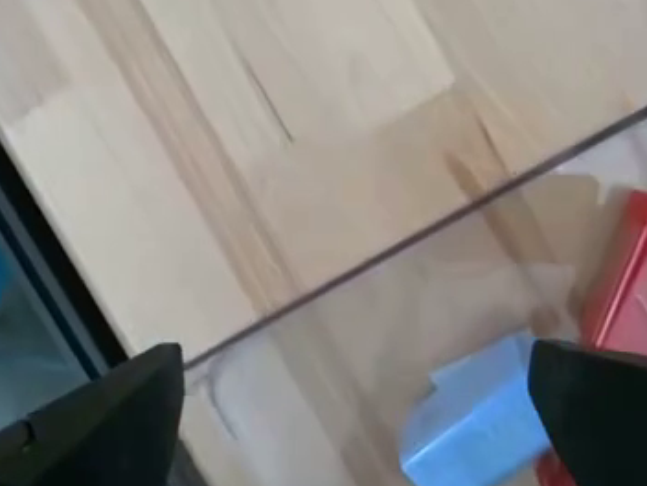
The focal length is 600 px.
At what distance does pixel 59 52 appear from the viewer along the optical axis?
262mm

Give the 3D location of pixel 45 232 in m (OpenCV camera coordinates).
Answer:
(-0.132, -0.005, 0.280)

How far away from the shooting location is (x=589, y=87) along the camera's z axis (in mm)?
221

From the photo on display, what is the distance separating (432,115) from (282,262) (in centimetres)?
8.6

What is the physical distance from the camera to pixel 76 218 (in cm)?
27.4

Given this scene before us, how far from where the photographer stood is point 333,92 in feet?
0.788

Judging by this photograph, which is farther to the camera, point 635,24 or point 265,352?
point 265,352

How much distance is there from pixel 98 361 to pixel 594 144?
0.758 feet

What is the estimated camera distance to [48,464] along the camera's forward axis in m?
0.062

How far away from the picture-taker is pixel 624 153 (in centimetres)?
22.2

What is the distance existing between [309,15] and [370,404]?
0.532ft

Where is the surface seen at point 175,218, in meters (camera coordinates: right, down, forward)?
(-0.066, -0.011, 0.263)

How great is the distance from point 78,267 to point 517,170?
0.656 feet

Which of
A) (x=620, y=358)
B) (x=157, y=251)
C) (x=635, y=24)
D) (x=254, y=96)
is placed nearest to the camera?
(x=620, y=358)

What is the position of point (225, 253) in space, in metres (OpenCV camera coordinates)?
(-0.043, 0.005, 0.261)

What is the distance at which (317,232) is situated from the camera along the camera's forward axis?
0.823ft

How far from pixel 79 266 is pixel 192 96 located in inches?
3.82

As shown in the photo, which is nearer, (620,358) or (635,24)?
(620,358)

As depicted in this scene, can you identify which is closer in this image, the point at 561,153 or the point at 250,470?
the point at 561,153

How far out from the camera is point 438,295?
0.244 m

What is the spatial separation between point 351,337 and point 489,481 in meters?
0.081

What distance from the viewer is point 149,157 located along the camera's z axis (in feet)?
0.857

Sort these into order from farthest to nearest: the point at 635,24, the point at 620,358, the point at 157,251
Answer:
the point at 157,251
the point at 635,24
the point at 620,358
